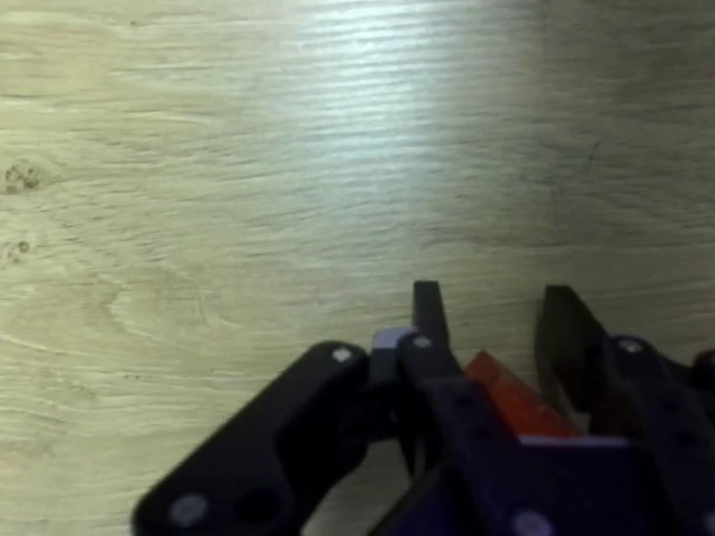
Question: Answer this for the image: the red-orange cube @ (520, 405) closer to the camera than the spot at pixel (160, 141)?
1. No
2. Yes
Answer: 2.

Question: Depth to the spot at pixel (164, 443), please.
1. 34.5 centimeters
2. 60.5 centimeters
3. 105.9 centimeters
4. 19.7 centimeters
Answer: 4.

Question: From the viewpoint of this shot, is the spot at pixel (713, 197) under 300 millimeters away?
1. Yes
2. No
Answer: 1.

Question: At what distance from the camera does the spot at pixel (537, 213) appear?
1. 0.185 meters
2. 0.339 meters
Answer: 1.

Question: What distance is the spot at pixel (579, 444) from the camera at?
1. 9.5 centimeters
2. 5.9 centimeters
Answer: 1.

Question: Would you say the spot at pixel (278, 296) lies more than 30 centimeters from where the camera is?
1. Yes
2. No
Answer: 2.

